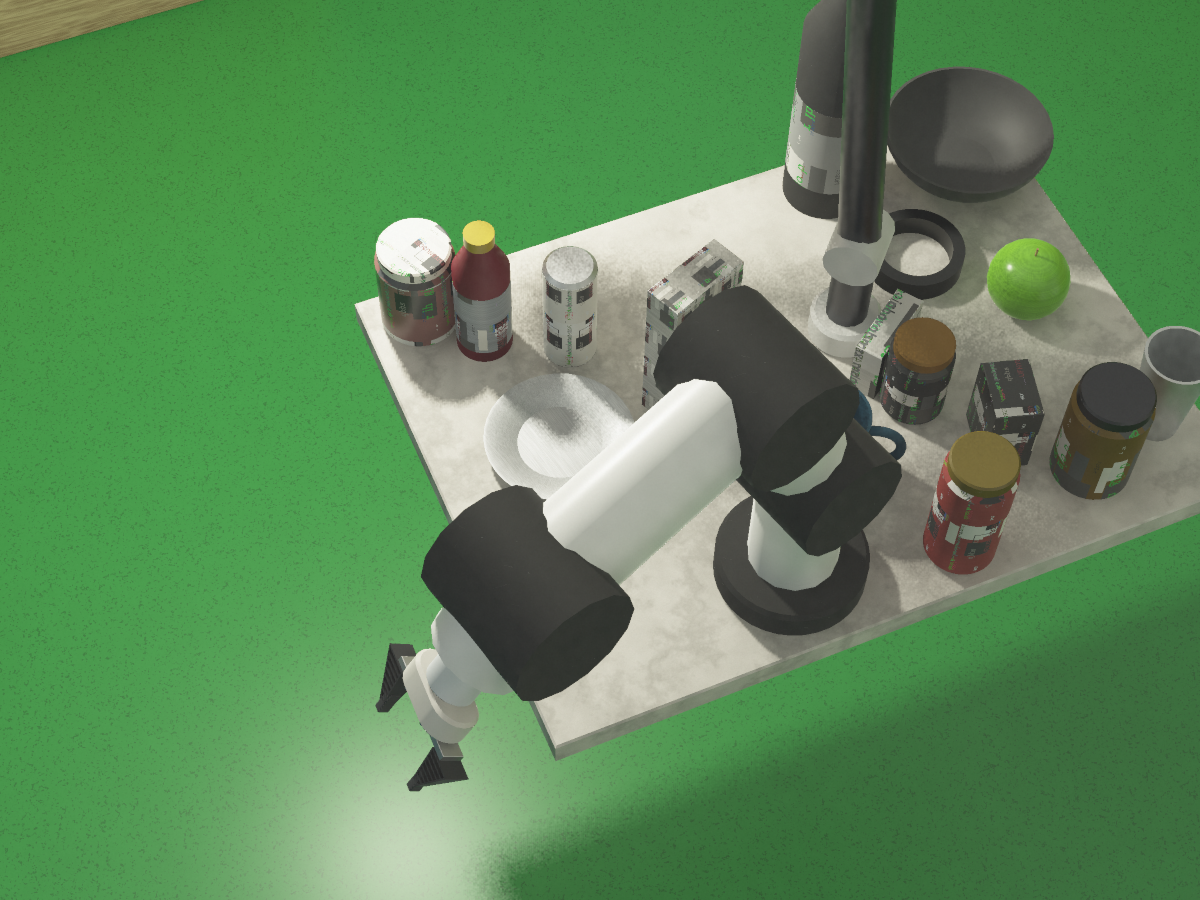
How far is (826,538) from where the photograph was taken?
68.90 inches

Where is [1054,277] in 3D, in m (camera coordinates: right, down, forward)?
(0.450, -0.171, 2.032)

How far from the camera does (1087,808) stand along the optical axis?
2.618m

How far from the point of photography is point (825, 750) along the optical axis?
2.658m

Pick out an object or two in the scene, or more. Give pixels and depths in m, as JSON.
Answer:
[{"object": "bottle", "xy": [482, 295], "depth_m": 1.960}]

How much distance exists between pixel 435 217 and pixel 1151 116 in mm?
1152

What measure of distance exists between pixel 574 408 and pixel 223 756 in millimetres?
891

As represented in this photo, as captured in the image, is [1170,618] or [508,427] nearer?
[508,427]

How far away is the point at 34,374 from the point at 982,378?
1562mm

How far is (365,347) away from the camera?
3002 mm

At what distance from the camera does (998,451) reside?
1.820 metres

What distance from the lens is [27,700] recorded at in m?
2.683

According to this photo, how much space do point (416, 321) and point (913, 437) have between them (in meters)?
0.501

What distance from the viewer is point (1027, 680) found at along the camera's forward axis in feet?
8.914

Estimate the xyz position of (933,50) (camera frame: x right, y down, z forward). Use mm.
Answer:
(544, -651, 3345)

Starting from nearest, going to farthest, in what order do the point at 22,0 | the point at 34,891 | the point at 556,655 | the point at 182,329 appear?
the point at 556,655 < the point at 34,891 < the point at 182,329 < the point at 22,0

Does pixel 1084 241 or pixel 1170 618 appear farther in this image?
pixel 1084 241

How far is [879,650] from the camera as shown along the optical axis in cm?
273.9
